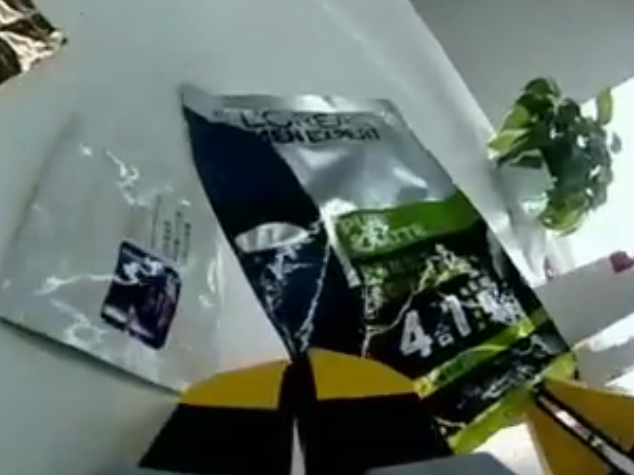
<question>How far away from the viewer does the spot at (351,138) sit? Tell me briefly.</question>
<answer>The spot at (351,138) sits 17.9 cm from the camera.</answer>
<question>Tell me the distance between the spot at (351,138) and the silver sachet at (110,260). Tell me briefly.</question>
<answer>Going straight from the spot at (351,138) to the silver sachet at (110,260) covers 11.1 cm.</answer>
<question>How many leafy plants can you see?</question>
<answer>One</answer>
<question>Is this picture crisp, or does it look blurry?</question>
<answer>It looks rather soft and blurry, with fine details smeared.</answer>
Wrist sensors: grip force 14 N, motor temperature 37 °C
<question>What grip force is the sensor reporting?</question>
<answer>14 N</answer>
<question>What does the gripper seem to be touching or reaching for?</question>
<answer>The L'Oréal Men Expert packet</answer>
